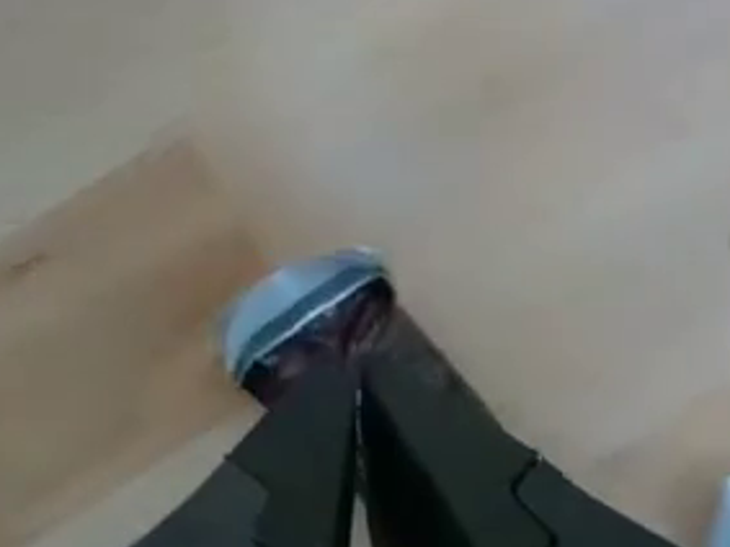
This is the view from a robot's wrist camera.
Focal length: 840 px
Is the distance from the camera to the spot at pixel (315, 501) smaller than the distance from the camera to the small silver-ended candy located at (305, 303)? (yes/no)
yes
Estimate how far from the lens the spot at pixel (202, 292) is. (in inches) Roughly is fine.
Estimated at 5 in.
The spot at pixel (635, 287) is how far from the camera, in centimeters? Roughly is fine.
Its depth is about 15 cm.
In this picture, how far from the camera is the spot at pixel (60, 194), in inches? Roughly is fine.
It's 5 in away.
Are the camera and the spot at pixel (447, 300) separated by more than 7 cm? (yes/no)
yes
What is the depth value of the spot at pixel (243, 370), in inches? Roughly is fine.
It's 5 in away.
